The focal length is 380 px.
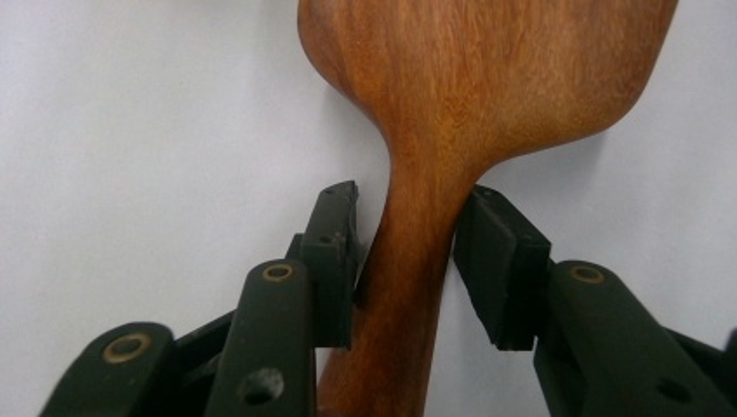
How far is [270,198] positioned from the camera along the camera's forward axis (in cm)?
11.6

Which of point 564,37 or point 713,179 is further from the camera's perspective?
point 713,179

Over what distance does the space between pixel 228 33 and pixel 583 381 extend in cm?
13.1

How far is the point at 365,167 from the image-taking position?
116 millimetres

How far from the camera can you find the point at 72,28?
0.407 ft

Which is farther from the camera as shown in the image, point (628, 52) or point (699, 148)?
point (699, 148)

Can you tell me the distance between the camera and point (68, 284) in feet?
0.384

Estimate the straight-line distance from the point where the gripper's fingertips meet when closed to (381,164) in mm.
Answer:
17

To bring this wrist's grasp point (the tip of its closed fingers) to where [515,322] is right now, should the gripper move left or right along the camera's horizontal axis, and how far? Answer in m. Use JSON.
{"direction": "right", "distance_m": 0.018}

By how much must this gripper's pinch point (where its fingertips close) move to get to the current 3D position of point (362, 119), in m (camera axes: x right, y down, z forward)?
(-0.012, -0.030, 0.006)

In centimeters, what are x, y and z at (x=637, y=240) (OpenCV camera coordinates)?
(7.9, 0.9, 11.0)

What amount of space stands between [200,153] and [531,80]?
3.79 inches

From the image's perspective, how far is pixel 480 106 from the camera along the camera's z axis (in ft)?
0.245

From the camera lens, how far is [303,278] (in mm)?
67

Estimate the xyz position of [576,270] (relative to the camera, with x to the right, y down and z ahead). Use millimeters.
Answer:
(39, 11, 70)

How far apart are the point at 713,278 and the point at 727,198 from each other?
0.024 m

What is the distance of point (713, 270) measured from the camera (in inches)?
4.28

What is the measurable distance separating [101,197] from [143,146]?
2.1 cm

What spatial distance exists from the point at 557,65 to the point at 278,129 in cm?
7.9

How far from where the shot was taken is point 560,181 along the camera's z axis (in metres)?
0.113

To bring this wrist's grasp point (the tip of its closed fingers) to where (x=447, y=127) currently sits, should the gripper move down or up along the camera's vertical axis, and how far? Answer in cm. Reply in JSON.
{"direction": "up", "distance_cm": 1.8}

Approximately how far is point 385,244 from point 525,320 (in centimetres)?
3.1

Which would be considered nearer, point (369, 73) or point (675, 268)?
point (369, 73)

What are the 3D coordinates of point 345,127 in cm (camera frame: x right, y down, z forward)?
(-0.7, -2.5, 11.7)

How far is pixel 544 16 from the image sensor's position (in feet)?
0.229
